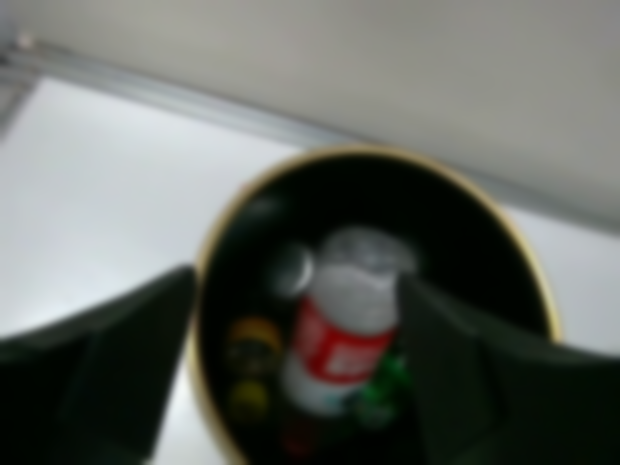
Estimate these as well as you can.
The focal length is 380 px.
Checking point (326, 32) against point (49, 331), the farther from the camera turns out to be point (326, 32).
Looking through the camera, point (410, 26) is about 41.1 centimeters away.
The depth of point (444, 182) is 25.7 centimeters.
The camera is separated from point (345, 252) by 27.5 centimeters.
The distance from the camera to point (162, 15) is 46.2 centimeters.
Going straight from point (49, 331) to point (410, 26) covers 44.5 centimeters.
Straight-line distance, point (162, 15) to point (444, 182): 41.4 centimeters.
